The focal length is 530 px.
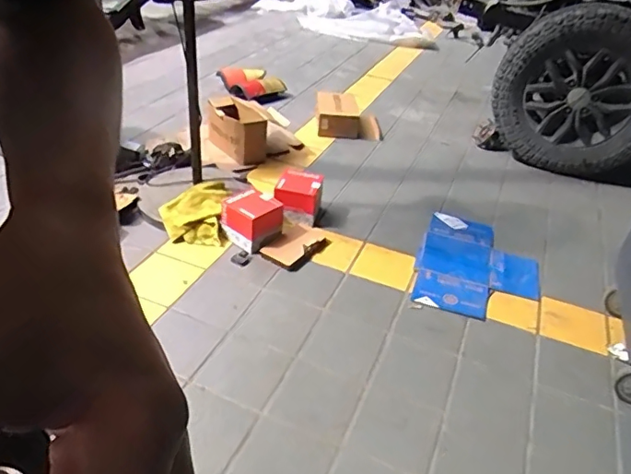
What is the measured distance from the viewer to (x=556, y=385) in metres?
1.389

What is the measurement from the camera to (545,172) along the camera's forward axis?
2273mm

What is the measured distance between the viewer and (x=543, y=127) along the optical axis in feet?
7.506

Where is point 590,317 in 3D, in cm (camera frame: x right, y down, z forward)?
(82.7, 24.2, 157.6)

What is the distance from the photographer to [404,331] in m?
1.536

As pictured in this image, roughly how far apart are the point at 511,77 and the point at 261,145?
1.149m

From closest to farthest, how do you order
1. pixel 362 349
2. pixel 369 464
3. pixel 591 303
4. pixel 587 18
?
pixel 369 464
pixel 362 349
pixel 591 303
pixel 587 18

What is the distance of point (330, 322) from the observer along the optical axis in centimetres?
154.0

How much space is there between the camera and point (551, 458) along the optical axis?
47.15 inches

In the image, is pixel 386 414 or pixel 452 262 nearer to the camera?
pixel 386 414

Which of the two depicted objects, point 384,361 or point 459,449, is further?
point 384,361

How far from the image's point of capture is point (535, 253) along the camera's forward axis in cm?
183.1

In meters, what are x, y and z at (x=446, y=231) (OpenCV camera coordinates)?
(0.485, -0.019, 1.945)

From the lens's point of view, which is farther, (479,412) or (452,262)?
(452,262)

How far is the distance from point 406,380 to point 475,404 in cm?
18.3

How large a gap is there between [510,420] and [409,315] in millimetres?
414

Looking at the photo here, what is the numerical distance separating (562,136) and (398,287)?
3.594ft

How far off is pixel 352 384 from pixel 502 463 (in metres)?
0.382

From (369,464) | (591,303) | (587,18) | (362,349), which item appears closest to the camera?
(369,464)

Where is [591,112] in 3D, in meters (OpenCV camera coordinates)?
(1.109, -0.497, 2.107)

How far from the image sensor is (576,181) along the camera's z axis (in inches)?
88.26

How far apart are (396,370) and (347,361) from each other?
15.4 cm

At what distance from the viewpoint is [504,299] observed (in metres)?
1.641
